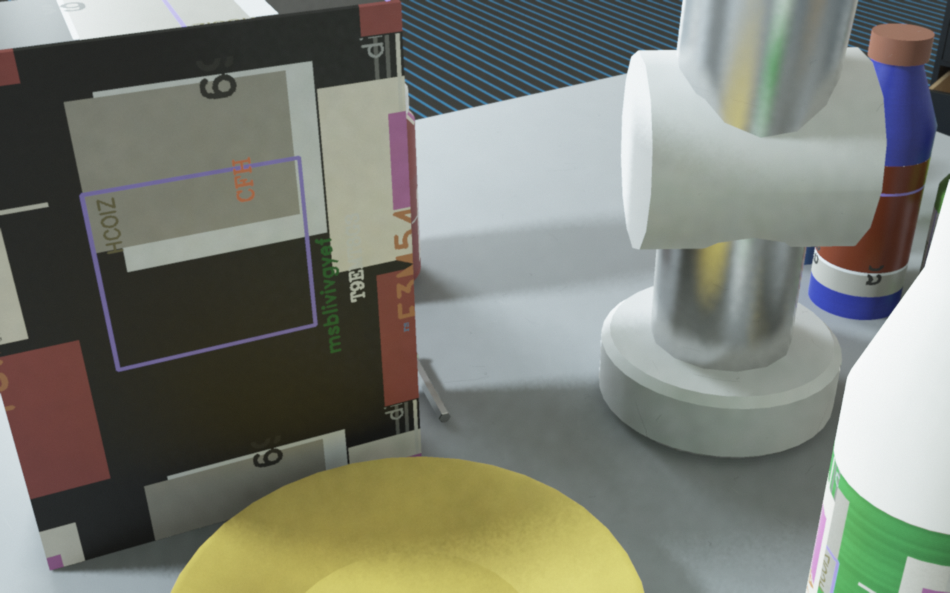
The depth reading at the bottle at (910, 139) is 55.7 centimeters.
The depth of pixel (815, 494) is 48.4 centimeters.
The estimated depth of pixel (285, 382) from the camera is 45.2 centimeters.
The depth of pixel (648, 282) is 65.1 centimeters.
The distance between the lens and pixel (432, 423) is 53.2 centimeters.
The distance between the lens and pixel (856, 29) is 392.2 centimeters.
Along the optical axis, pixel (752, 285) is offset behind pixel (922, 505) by 18.9 centimeters.
